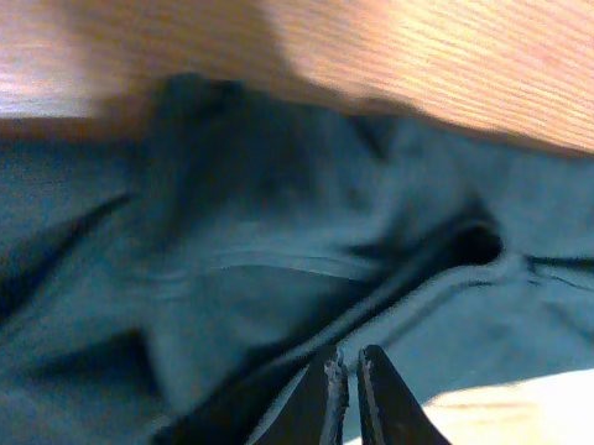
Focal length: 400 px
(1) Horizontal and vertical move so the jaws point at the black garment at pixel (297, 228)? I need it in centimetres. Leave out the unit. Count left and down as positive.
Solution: (+2.0, -0.2)
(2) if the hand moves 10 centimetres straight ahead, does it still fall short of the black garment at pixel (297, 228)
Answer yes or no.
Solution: No
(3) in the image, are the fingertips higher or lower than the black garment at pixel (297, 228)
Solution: Lower
